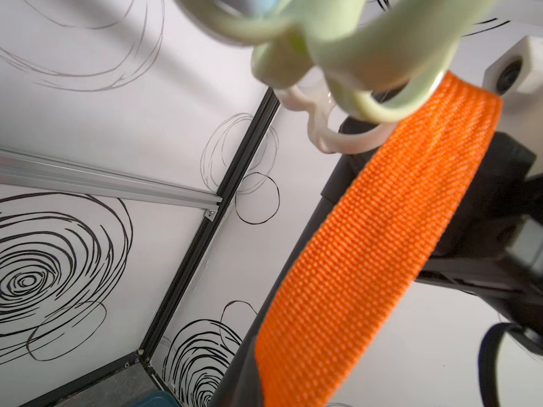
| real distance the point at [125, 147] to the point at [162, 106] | 8 centimeters |
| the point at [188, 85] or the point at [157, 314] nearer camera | the point at [188, 85] |
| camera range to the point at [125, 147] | 37 centimeters |
